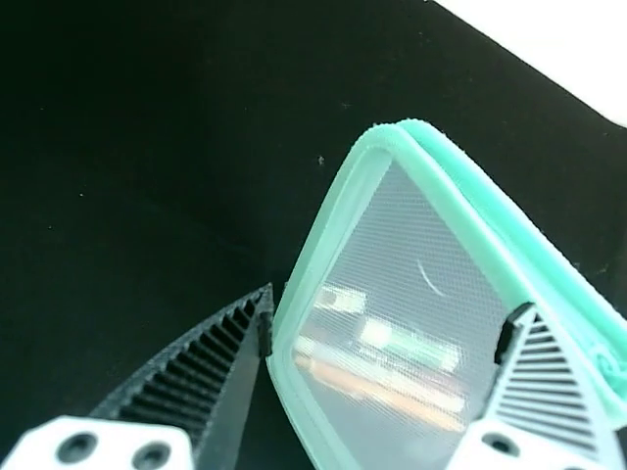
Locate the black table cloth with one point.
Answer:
(147, 147)

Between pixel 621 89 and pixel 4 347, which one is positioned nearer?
pixel 4 347

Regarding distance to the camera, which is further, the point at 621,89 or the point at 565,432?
the point at 621,89

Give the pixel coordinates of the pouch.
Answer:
(411, 283)

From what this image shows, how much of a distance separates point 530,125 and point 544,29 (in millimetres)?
114

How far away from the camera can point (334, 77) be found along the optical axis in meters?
0.379

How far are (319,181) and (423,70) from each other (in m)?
0.157

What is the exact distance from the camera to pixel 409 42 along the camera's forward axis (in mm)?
410

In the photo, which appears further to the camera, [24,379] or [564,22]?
[564,22]

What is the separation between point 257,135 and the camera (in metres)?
0.346

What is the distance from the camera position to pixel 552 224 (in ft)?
1.300

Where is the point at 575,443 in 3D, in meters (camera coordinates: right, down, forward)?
(0.046, 0.035, 0.077)

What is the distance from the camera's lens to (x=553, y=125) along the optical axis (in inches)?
16.84

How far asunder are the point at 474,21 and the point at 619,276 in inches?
10.88

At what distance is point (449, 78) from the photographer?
411 mm

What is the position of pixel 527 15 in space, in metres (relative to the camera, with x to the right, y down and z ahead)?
(0.218, -0.229, 0.452)

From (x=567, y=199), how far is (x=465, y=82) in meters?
0.143

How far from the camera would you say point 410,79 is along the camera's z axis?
399mm

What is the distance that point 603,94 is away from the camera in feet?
1.476
